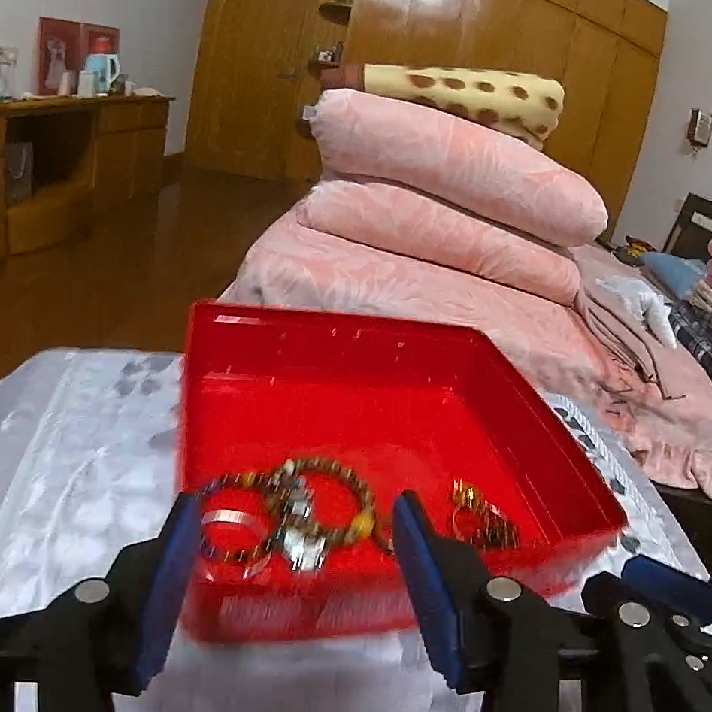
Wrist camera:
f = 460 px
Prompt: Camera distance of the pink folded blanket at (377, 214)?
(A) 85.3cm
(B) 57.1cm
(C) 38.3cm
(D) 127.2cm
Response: (A) 85.3cm

